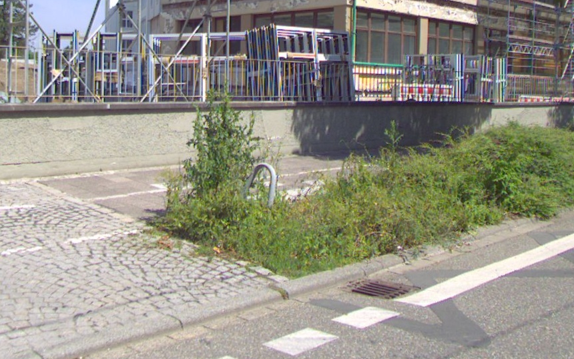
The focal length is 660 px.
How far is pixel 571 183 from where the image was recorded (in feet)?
31.7

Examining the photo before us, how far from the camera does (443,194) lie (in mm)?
8069

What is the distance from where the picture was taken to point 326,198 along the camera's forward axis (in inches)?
315

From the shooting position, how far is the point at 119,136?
9.68 m

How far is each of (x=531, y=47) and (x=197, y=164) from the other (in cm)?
3888

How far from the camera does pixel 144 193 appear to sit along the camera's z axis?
322 inches

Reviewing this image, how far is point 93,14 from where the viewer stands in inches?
438

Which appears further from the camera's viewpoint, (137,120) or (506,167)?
(137,120)

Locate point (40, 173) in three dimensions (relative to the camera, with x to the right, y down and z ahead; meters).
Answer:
(-3.38, -0.06, 8.81)

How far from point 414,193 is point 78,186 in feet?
13.6

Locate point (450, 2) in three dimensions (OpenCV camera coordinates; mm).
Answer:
(8282, -8740, 34464)

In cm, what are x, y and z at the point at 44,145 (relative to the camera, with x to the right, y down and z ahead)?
(-333, -42, 878)

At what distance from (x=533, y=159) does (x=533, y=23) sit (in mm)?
34615

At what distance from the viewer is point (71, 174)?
9088mm

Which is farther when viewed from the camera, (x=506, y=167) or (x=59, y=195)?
(x=506, y=167)

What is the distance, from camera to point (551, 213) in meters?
8.83

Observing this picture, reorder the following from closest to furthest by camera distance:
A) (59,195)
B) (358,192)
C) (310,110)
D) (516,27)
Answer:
(358,192), (59,195), (310,110), (516,27)

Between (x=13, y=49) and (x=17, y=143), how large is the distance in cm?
173

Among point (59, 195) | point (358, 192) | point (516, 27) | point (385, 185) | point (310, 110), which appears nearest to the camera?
point (358, 192)

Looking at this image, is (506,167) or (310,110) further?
(310,110)

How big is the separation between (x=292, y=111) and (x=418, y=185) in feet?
15.9

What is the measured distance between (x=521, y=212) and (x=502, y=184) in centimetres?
40

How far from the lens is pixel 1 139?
830cm
